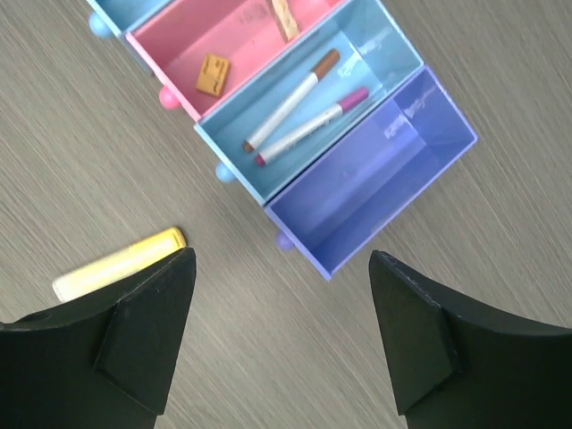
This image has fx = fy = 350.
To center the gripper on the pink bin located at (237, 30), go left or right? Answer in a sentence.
In the photo, the pink bin located at (237, 30) is found to the left of the gripper.
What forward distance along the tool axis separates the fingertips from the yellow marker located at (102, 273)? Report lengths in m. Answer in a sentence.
Projected onto the approach axis, the distance from the fingertips to the yellow marker located at (102, 273) comes to 0.07 m.
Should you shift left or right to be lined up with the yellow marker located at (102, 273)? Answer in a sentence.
From the hand's current position, the yellow marker located at (102, 273) is to the left.
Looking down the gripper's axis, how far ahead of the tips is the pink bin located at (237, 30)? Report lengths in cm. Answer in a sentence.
The pink bin located at (237, 30) lies ahead of the gripper tips, along the gripper axis, by 24 cm.
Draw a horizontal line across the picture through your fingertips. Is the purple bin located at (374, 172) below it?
No.
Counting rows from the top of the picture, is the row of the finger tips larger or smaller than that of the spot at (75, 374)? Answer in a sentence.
The row number is smaller for the finger tips.
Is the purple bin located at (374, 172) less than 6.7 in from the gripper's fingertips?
no
